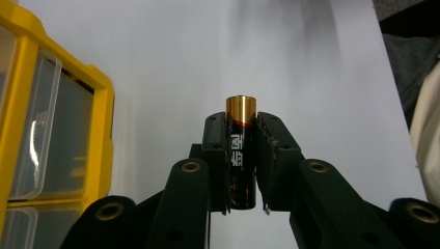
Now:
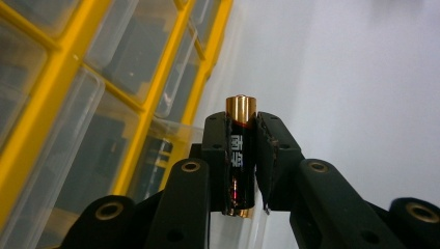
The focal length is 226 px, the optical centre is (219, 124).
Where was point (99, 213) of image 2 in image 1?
on the gripper
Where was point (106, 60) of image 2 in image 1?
out of view
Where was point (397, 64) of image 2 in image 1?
[335, 142]
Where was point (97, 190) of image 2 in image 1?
out of view
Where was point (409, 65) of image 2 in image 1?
[347, 141]
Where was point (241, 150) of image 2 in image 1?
moved
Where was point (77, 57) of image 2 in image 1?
out of view
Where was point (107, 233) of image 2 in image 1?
on the gripper
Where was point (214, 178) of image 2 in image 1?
on the gripper
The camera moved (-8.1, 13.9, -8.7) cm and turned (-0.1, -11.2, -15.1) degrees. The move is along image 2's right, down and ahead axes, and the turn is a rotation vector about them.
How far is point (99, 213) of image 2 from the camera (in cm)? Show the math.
Same point in image 1: it moves with the camera, so can't triangulate
Estimated depth ≈ 5.8 cm
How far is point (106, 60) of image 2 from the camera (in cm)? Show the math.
Same point in image 1: out of view, so can't triangulate
Estimated depth ≈ 14.8 cm
